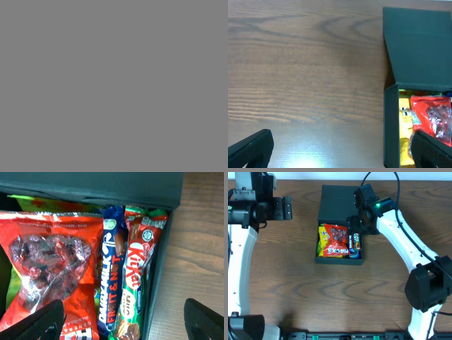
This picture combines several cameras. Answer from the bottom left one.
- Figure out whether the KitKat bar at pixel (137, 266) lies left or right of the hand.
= right
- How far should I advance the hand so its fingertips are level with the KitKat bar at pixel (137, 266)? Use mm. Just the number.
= 42
